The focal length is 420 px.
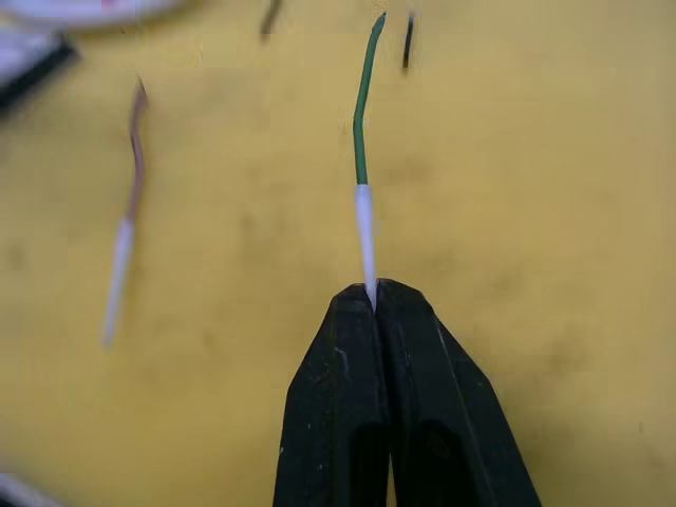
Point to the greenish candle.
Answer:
[359,137]

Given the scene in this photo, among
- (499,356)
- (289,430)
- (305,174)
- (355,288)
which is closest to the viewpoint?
(289,430)

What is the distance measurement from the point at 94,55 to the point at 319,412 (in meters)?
0.223

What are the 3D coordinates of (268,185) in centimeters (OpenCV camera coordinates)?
(-2.6, -2.5, 15.7)

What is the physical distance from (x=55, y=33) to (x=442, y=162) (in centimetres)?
19.7

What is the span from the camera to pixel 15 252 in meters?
0.141

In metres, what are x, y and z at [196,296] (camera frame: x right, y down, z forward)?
(-0.044, 0.014, 0.131)

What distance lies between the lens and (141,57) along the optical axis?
205 mm

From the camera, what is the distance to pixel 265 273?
13.6 centimetres

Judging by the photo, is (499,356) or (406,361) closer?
(406,361)

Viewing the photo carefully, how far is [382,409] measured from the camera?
0.203 feet

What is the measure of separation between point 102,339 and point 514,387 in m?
0.121

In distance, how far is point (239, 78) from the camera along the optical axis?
0.196 meters

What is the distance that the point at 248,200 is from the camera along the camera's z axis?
0.502 ft

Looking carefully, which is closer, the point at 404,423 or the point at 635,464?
the point at 404,423

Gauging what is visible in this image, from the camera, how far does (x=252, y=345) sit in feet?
0.403

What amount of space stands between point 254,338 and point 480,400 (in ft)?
0.248

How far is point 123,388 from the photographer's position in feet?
0.380
